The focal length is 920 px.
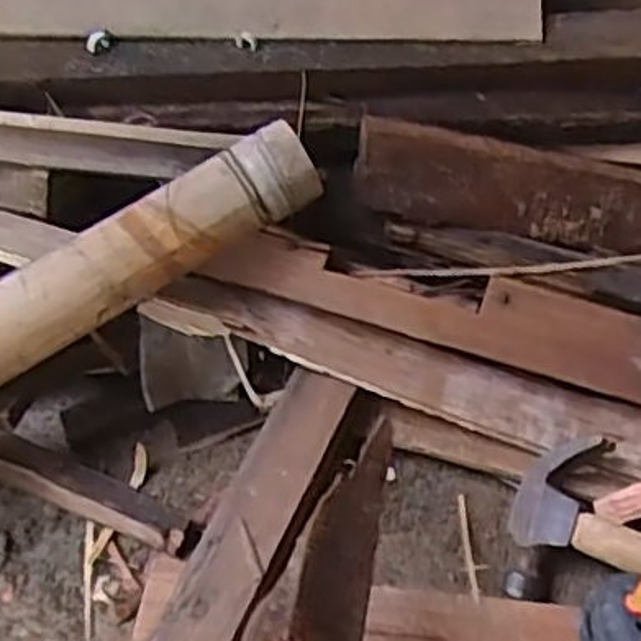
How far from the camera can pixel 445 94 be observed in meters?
0.712

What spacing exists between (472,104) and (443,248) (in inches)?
4.70

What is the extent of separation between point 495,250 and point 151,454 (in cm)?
31.9

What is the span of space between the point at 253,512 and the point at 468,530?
0.568ft

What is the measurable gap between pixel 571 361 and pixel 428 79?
0.795ft

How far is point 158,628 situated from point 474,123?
42.0 centimetres

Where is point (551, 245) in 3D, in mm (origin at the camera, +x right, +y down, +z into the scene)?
(180, -59, 703)

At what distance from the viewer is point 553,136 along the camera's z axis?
704 millimetres

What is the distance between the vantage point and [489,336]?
0.683 meters

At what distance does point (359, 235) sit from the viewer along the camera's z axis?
737mm

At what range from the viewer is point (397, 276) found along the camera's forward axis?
71.5 cm

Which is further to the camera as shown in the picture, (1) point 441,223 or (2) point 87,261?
(1) point 441,223

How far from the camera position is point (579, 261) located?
69.1cm

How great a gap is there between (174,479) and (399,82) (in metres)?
0.359

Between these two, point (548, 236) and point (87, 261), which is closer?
point (87, 261)

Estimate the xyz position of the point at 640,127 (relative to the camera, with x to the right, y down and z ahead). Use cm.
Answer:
(24.6, -14.9, 68.7)

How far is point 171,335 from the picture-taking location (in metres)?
0.725

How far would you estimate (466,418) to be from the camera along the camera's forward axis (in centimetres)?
69.6

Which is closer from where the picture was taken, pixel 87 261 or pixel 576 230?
pixel 87 261

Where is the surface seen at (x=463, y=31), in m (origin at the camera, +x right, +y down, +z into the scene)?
(0.110, -0.224, 0.695)

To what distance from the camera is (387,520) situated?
71.0cm
